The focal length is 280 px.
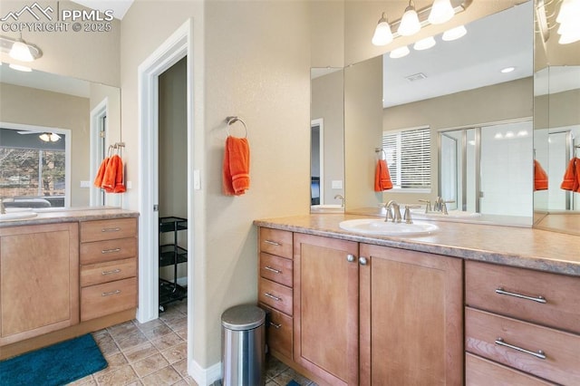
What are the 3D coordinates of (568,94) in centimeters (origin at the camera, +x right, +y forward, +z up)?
(138, 138, 49)

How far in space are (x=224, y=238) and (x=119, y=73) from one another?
2.16m

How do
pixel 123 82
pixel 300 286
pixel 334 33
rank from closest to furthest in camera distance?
pixel 300 286
pixel 334 33
pixel 123 82

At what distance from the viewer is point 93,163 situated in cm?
254

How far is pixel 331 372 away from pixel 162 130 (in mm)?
2689

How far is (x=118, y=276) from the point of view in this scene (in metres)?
2.27

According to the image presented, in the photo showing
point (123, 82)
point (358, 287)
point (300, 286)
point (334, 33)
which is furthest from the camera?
point (123, 82)

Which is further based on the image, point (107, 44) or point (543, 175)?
point (107, 44)

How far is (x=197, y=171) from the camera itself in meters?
1.64

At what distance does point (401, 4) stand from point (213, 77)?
4.32 ft

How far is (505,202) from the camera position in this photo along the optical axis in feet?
5.04

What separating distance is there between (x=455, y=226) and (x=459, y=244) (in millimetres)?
585

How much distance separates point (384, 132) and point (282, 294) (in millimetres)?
1305

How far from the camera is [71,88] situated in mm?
2445

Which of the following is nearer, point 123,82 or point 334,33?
point 334,33

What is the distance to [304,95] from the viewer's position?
216 centimetres

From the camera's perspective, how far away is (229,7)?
169 cm

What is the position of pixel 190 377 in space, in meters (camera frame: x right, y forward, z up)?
(-0.59, 1.66, -1.10)

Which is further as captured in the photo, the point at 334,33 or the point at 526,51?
the point at 334,33

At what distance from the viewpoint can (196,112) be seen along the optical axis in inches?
64.6

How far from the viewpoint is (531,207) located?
1.46 metres

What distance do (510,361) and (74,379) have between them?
7.12 feet

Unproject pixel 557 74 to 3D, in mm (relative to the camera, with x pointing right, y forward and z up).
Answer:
(1356, 1412, 599)
